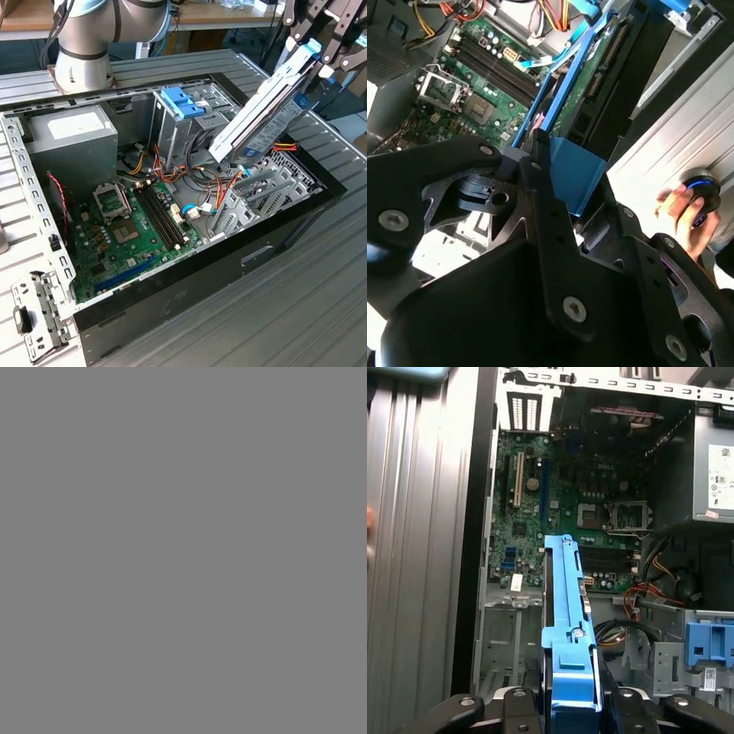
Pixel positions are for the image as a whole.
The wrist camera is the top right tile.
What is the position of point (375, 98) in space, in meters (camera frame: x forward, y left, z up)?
(0.336, 0.199, 0.097)

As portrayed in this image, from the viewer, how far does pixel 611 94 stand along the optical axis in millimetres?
143

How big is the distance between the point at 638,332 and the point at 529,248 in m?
0.03

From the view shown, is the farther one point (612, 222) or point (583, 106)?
point (583, 106)

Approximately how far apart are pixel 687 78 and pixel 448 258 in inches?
24.49

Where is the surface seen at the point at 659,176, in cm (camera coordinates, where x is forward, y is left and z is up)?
(53.2, -19.1, 1.3)

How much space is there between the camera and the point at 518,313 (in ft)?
0.22

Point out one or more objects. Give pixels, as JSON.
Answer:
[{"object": "disk", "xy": [567, 76]}]

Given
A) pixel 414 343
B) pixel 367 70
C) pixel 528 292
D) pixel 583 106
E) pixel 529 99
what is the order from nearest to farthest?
pixel 414 343, pixel 528 292, pixel 583 106, pixel 367 70, pixel 529 99

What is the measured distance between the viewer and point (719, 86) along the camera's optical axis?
44.4 cm

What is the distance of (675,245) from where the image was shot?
0.12m

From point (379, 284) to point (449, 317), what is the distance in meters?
0.02

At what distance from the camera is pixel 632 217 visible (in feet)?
0.41

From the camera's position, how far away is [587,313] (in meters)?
0.07

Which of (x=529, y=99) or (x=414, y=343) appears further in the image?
(x=529, y=99)

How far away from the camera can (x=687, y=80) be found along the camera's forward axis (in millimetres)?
276

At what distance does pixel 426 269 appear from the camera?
0.73 metres

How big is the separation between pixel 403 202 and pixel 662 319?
0.232 feet
